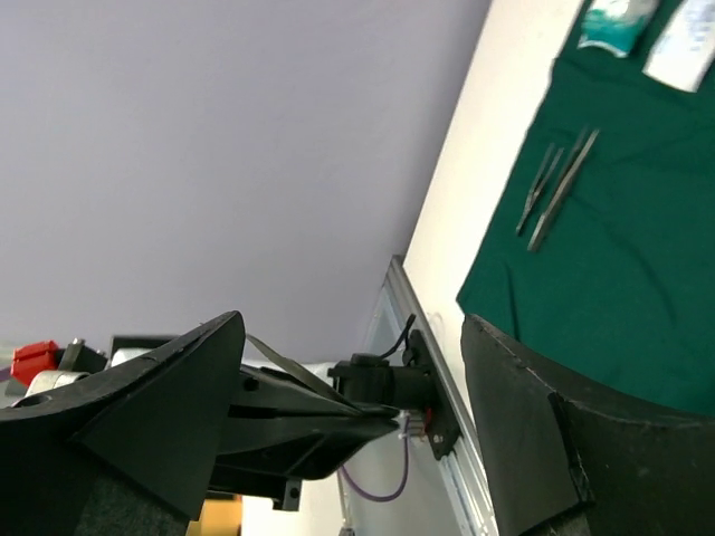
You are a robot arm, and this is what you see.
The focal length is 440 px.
**which one closer to camera, the spot at (272, 190) or the spot at (126, 484)? Answer in a sentence.**
The nearer to the camera, of the spot at (272, 190) and the spot at (126, 484), is the spot at (126, 484).

**What is the Euclidean distance between the spot at (197, 393) and the spot at (263, 233)? A rough figure will do. Answer in a sentence.**
distance from the spot at (197, 393) to the spot at (263, 233) is roughly 71 centimetres

**Please report the distance between the lens and the spot at (197, 393). A rough figure will do. Answer in a sentence.**
The picture puts the spot at (197, 393) at a depth of 11 centimetres.

**How far does the spot at (646, 73) sit from the spot at (207, 370)? A rough figure will do. Answer in a sentence.**
Measured point to point, the spot at (207, 370) and the spot at (646, 73) are 39 centimetres apart.

**The spot at (677, 140) is how far from the camera? A rough figure will do. Answer in a sentence.**
The spot at (677, 140) lies at roughly 31 centimetres from the camera.

**Give the depth of the spot at (646, 73) relative to the camera. A rough figure will do. Answer in a sentence.**
Measured from the camera, the spot at (646, 73) is 34 centimetres away.

**Give me the direct distance from the spot at (126, 484) to the spot at (272, 190). A rough figure will do. Answer in a sentence.**
The distance separating the spot at (126, 484) and the spot at (272, 190) is roughly 71 centimetres.

